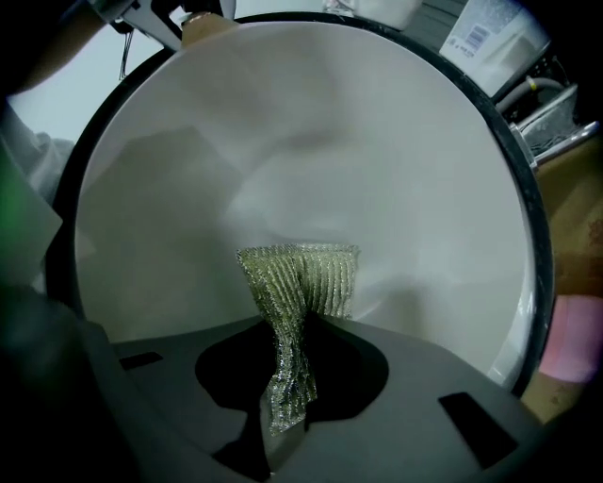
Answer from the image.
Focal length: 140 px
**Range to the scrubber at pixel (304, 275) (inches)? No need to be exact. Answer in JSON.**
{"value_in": 4}

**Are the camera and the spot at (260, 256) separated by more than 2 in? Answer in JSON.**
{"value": true}

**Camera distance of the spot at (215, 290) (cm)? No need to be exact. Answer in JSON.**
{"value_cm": 12}

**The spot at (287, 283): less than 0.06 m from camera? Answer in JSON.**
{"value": false}

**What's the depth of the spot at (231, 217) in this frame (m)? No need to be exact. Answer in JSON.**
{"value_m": 0.12}

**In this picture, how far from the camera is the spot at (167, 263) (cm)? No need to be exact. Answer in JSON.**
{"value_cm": 11}

